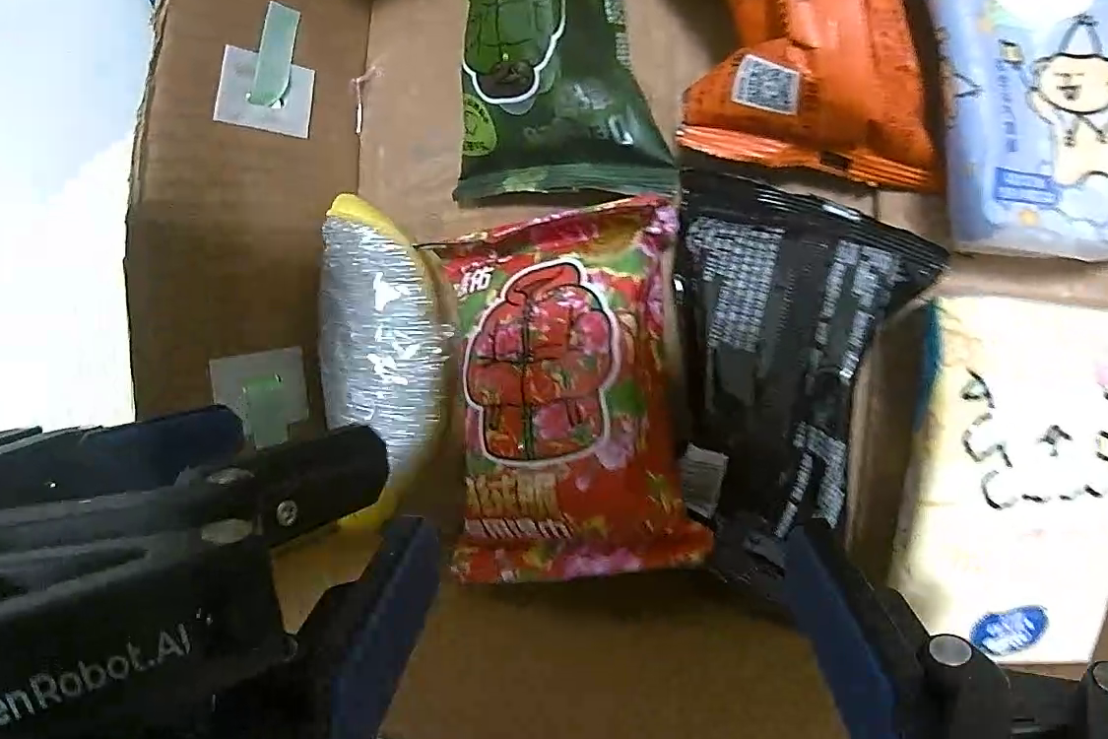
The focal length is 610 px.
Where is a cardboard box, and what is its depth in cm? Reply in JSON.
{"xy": [644, 702], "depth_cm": 13.4}
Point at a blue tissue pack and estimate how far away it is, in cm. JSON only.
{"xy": [1060, 146], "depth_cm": 11.6}
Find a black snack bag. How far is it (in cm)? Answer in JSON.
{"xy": [787, 284], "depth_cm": 15.1}
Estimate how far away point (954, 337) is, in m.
0.12
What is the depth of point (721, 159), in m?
0.16
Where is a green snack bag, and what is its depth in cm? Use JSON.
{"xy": [552, 97], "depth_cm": 15.8}
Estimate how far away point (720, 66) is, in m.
0.15
